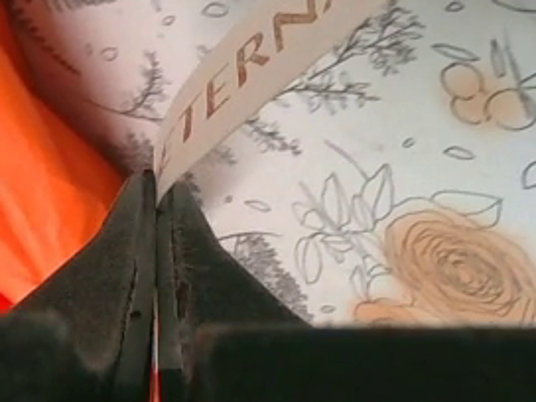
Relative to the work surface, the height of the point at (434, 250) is 0.0 cm.
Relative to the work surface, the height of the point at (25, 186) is 3.4 cm.
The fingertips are 4.4 cm off the work surface.
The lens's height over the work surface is 11.0 cm.
